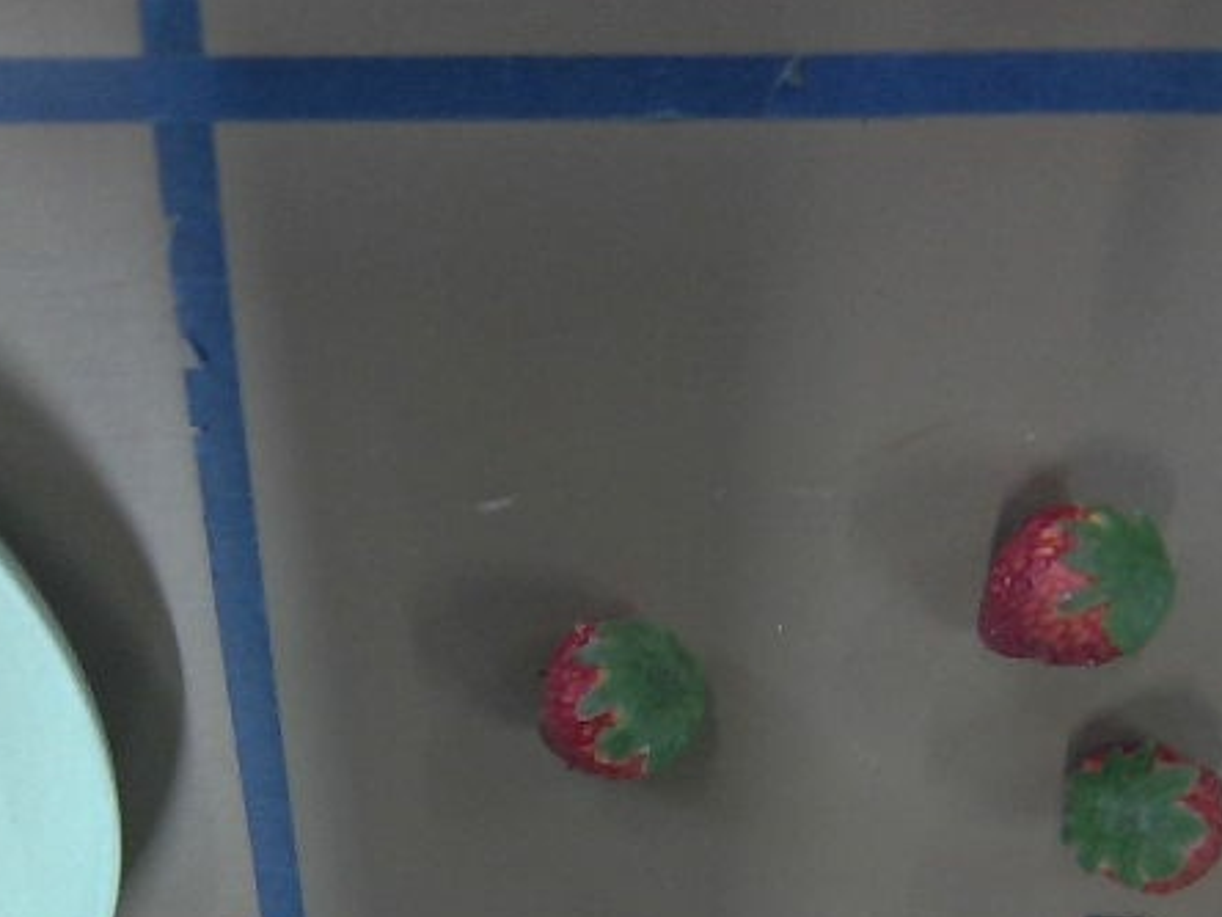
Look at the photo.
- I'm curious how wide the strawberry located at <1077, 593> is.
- The strawberry located at <1077, 593>: about 31 millimeters.
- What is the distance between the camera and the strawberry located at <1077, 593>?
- Depth: 228 millimeters.
